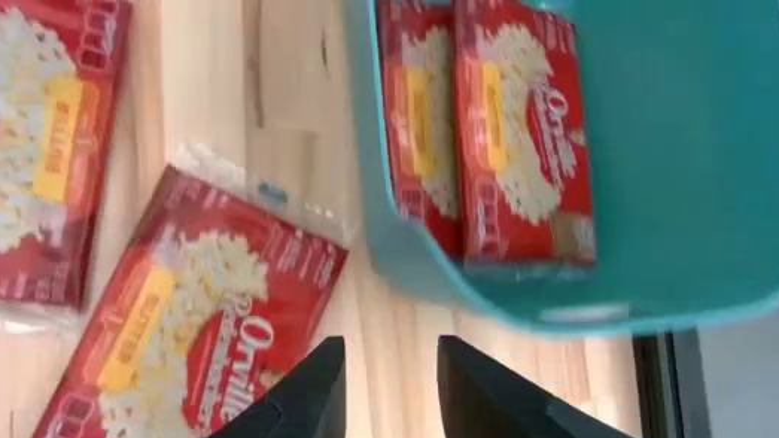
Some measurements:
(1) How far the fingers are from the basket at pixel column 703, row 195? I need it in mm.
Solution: 230 millimetres
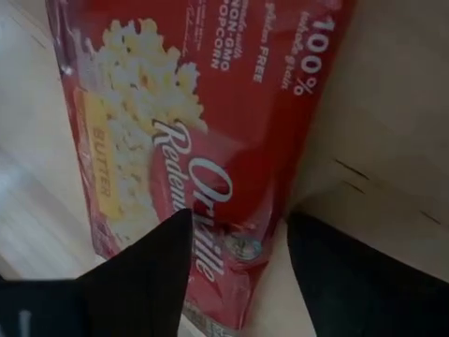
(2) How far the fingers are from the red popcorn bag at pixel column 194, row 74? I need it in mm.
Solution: 55 millimetres
